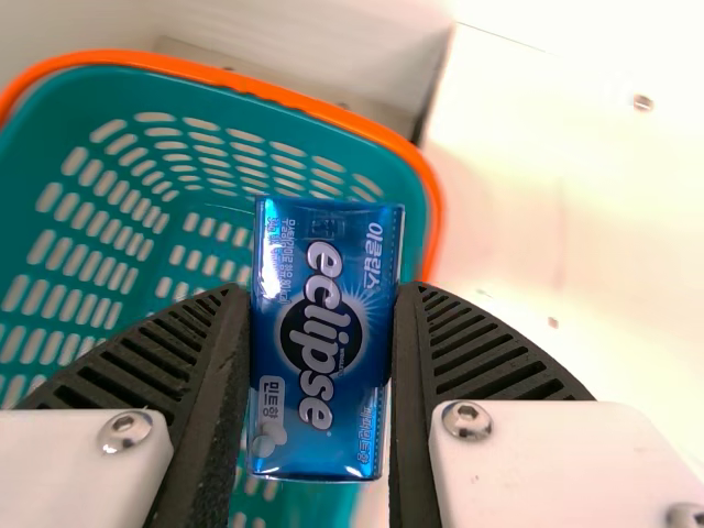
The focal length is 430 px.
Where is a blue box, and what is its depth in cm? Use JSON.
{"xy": [326, 255], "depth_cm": 11.2}
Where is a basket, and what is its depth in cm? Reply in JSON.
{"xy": [138, 156], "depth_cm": 34.8}
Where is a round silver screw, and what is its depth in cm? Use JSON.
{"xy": [125, 429], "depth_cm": 6.6}
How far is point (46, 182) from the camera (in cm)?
27.8
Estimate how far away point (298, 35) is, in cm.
43.5
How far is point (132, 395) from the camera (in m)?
0.080
